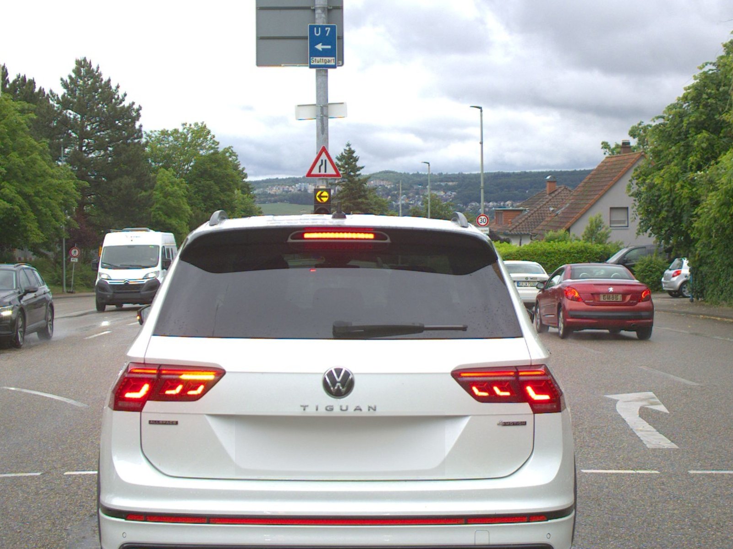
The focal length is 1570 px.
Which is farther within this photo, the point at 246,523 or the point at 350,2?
the point at 350,2

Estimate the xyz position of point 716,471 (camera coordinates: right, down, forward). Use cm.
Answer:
(246, 138, 1105)

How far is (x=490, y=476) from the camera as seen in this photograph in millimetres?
5412

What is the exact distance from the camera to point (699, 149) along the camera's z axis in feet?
156

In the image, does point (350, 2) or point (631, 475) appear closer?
point (631, 475)

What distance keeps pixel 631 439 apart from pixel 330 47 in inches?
925

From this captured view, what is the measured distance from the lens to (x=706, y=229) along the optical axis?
155ft

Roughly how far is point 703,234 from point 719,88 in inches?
176

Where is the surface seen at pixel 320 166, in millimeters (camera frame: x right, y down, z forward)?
(-1039, -2408, 35093)

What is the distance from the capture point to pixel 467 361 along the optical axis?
5.46 meters

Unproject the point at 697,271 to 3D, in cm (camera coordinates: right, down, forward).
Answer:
(1168, -12, 5538)

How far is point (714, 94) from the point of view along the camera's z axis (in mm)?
47937

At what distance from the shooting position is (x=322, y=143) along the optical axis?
116 ft

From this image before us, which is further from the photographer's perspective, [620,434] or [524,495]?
[620,434]

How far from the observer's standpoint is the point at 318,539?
5302 mm

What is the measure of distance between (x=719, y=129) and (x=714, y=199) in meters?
2.37

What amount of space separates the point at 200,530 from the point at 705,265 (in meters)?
44.9

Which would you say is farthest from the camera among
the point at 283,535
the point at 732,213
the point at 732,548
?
the point at 732,213

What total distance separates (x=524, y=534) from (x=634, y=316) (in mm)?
22592

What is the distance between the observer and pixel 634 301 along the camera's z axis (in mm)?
27646

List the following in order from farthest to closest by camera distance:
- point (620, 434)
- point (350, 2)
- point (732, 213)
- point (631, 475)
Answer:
1. point (732, 213)
2. point (350, 2)
3. point (620, 434)
4. point (631, 475)

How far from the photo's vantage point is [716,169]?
1865 inches

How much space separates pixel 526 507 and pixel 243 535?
0.97 m
